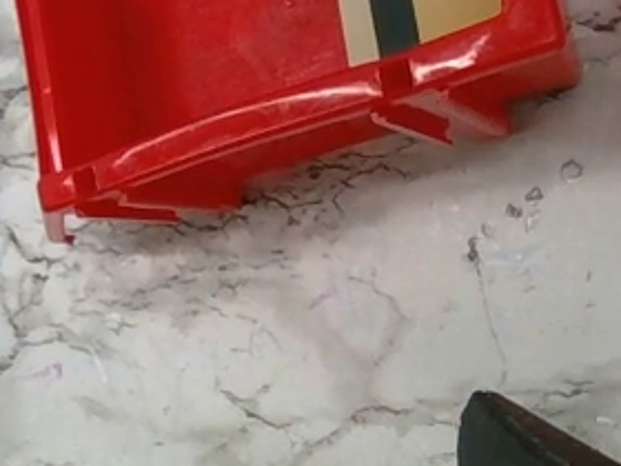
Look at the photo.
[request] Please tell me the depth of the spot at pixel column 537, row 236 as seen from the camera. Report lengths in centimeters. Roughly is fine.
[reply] Maybe 28cm.
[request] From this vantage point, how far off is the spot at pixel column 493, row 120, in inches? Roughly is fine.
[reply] 10in or so.
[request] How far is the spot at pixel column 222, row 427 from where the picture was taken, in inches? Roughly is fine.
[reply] That's 13in.
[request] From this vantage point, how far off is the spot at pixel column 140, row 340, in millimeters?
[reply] The depth is 336mm.
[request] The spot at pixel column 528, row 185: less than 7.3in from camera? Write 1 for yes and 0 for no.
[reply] 0
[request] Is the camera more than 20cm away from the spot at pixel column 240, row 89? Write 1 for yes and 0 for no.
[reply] 1
